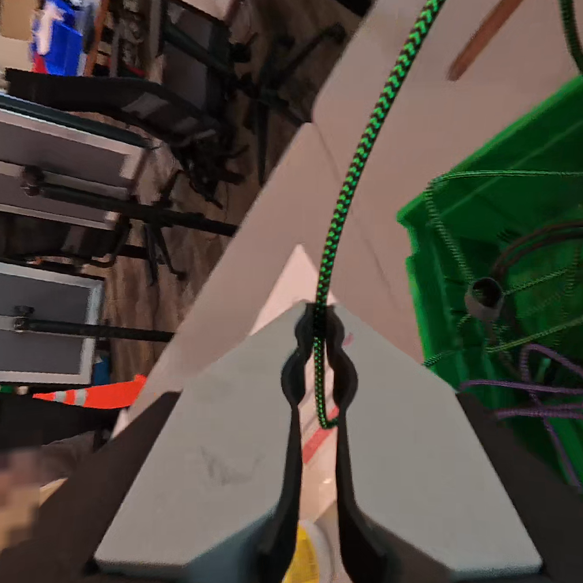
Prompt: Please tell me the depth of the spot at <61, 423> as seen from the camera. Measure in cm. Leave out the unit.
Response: 180.3

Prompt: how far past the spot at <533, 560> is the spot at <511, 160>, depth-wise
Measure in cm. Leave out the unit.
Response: 22.0

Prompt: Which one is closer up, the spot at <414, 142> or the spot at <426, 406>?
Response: spot at <426, 406>

